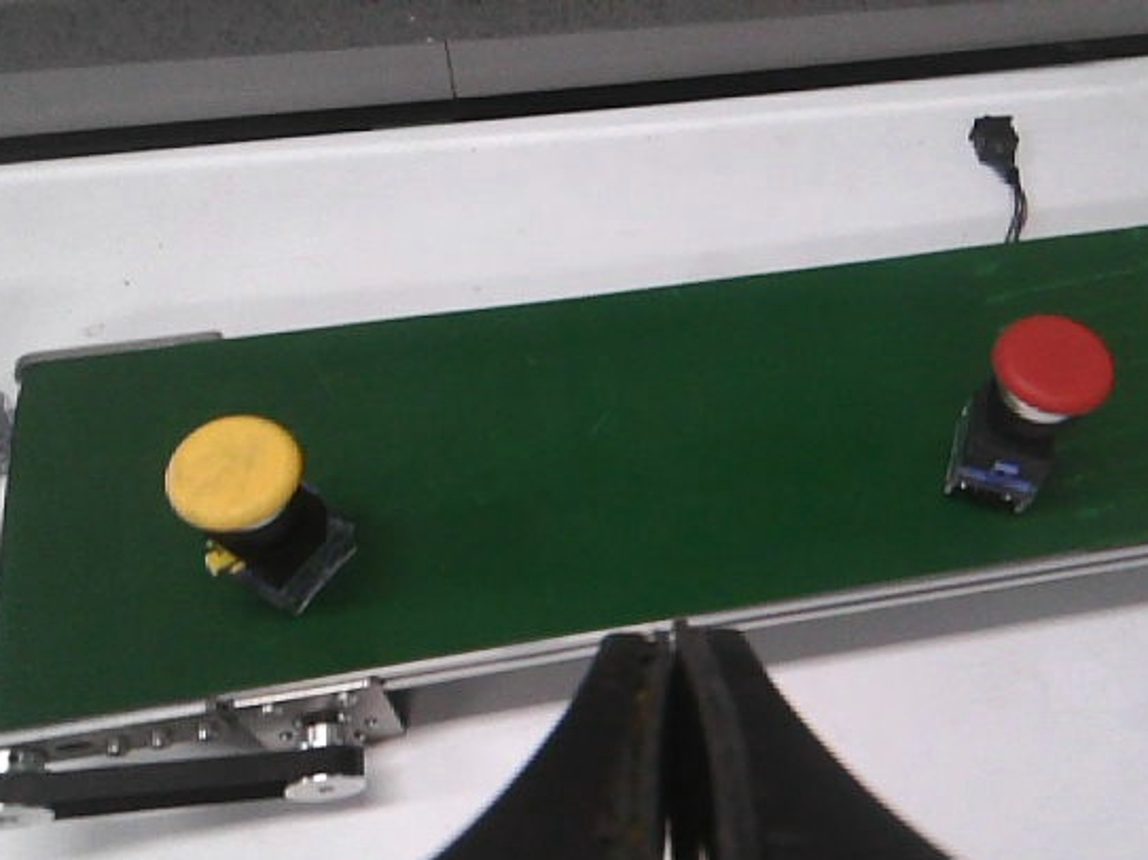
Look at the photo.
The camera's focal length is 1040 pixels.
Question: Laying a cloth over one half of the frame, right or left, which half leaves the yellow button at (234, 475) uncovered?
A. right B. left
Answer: A

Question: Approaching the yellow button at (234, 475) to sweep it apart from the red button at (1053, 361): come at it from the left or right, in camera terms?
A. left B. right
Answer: B

